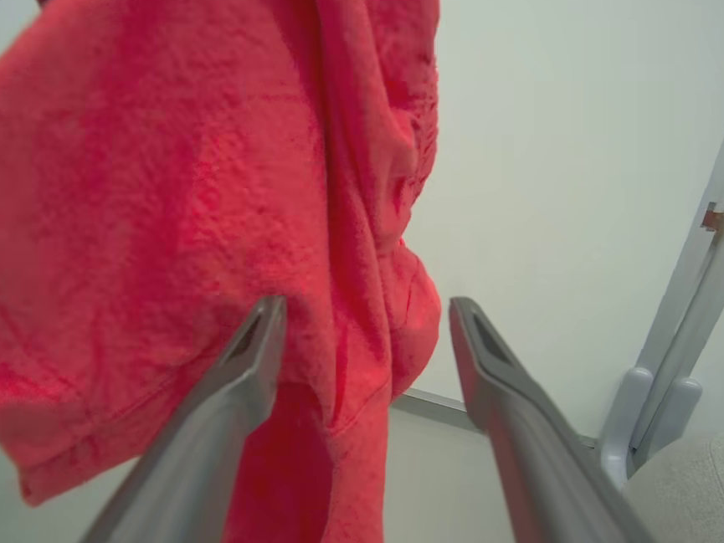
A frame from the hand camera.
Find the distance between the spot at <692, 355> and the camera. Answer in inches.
23.6
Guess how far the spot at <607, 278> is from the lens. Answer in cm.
60.2
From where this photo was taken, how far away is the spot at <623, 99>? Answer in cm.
52.0
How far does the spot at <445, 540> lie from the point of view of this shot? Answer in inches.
23.5
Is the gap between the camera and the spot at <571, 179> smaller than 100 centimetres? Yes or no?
Yes.
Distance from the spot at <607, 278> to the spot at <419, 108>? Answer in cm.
58.4
